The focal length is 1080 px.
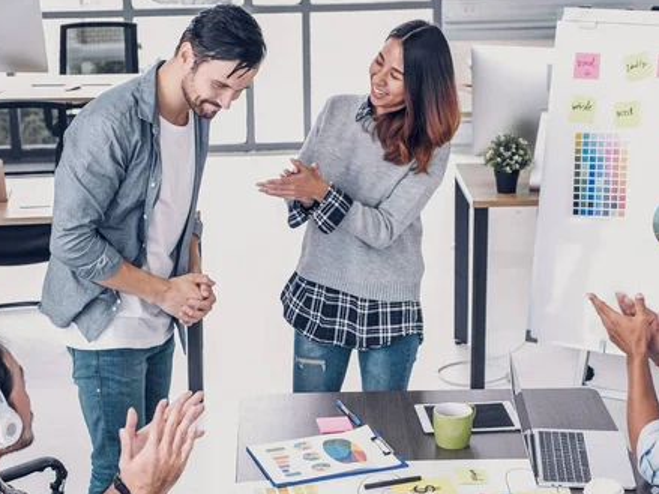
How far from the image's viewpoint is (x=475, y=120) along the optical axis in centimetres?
408

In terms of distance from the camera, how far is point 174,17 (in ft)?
25.5

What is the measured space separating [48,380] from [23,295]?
106 cm

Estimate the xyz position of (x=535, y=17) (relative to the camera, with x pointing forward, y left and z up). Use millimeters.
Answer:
(7843, -1492, 1666)

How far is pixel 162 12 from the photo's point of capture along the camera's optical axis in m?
7.72

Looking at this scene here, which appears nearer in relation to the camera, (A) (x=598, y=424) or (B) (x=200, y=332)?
(A) (x=598, y=424)

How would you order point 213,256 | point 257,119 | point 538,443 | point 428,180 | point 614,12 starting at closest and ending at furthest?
1. point 538,443
2. point 428,180
3. point 614,12
4. point 213,256
5. point 257,119

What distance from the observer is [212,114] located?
2256mm

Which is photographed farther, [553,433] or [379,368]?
[379,368]

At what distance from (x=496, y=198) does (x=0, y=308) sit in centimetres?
233

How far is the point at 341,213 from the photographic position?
251 centimetres

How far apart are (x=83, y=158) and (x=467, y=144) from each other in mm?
6012

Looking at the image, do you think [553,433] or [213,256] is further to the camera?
[213,256]

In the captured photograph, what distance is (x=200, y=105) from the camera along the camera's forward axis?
7.23ft

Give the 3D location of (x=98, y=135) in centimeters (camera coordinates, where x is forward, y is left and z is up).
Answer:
(215, 46, 22)

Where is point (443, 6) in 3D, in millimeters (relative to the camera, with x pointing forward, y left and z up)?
(7848, -829, 1746)

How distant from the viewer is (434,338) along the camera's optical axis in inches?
178

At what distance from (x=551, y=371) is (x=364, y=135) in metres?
1.90

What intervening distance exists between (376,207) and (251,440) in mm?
717

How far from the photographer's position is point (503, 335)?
15.1 ft

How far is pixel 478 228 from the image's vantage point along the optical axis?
3.70 m

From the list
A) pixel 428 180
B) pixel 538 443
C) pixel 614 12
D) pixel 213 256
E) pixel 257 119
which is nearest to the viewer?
pixel 538 443

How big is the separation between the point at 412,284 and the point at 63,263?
0.86 meters
